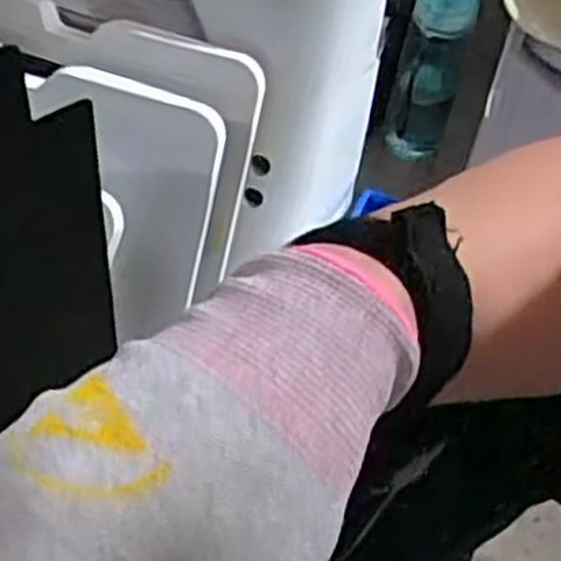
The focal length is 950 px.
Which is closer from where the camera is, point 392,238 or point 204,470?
point 204,470

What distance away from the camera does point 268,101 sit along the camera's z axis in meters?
0.88

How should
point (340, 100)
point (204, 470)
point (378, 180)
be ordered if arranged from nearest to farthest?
point (204, 470) < point (340, 100) < point (378, 180)

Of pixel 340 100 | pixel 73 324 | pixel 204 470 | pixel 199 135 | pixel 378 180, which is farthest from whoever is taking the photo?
pixel 378 180

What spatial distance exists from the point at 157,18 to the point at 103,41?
2.95 inches

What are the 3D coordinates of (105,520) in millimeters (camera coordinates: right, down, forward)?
(-36, 50, 200)

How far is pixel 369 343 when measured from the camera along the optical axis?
232 millimetres

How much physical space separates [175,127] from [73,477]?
62.9 centimetres

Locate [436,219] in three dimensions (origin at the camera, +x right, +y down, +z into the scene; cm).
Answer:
(4.3, -1.7, 26.2)

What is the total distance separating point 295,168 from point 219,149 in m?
0.15

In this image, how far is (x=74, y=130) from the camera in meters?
0.43

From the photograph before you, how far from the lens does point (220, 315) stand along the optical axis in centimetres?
23.8

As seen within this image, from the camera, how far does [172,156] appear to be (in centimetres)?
82.4

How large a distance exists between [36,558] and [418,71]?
102.7 cm

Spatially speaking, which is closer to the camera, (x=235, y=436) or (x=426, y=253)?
(x=235, y=436)

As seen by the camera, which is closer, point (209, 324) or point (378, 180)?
point (209, 324)

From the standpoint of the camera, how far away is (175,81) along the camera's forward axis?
0.85 metres

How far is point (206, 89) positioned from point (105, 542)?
691mm

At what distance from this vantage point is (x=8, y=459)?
8.37 inches

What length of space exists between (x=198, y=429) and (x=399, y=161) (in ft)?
3.41

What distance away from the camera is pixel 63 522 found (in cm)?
19.9

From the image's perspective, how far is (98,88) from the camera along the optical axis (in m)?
0.80

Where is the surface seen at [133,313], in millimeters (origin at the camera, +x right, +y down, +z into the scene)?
(-140, 31, 909)
